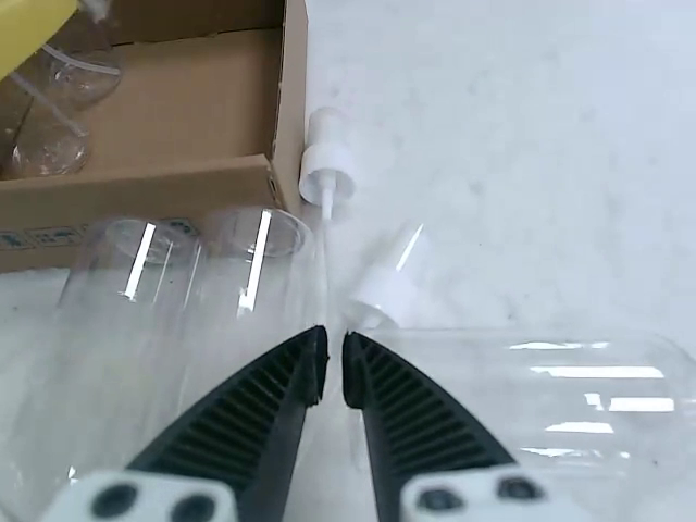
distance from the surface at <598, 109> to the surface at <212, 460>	249 millimetres
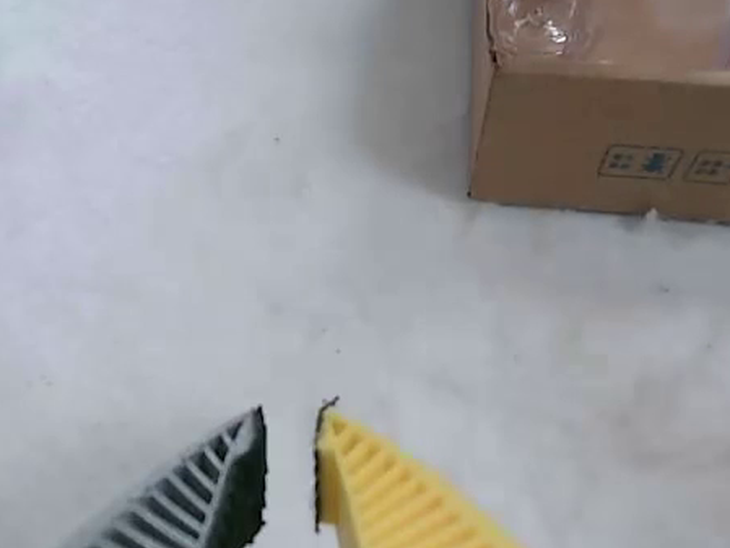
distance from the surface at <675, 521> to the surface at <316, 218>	123 millimetres
